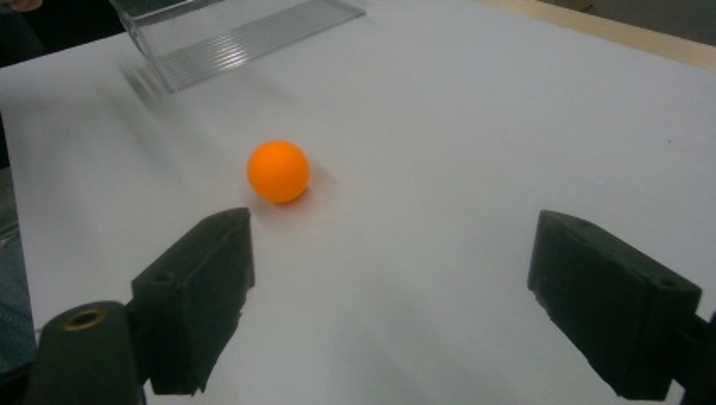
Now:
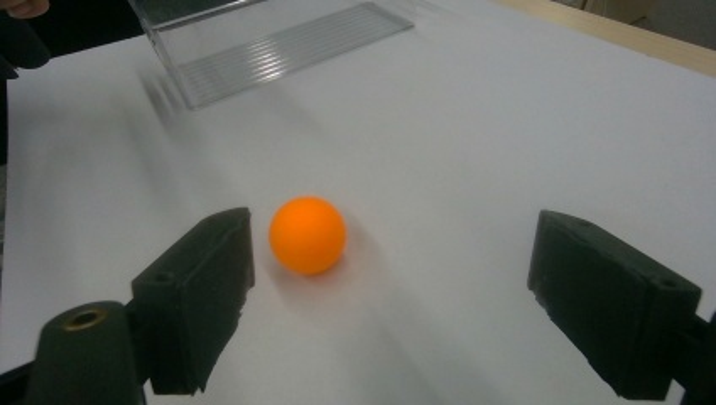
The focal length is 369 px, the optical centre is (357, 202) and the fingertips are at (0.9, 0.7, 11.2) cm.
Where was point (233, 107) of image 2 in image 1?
[210, 88]
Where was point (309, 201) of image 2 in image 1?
[280, 143]
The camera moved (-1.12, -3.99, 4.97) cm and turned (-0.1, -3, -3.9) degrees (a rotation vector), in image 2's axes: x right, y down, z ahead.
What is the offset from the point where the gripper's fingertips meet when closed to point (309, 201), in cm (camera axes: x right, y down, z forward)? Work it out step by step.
In image 1: (280, 143)
Lens distortion: small
With the camera's turn undone = (280, 143) rotated by (0.1, 3, 3.9) degrees = (304, 138)
Shift in y = 138 - 201 = -63 px
Pixels from centre = 138 - 202 = -64 px
Depth = (focal length · move down - pixels from centre · move ahead) / shift = (369 · (-3.99) - (-64) · 4.97) / (-63) = (-1472.31 - (-318.08)) / (-63) = -1154.23 / (-63) = 18.3 cm
Right of the camera = (x - centre x) · depth / focal length = (309 - 357) · 18.3 / 369 = -2.4 cm
Down from the camera = (y - centre y) · depth / focal length = (201 - 202) · 18.3 / 369 = 0.0 cm
Offset = (right, down, depth) - fingertips = (-2.4, 0.0, 18.3) - (0.9, 0.7, 11.2) = (-3.3, -0.7, 7.1) cm
Between the fingers? no
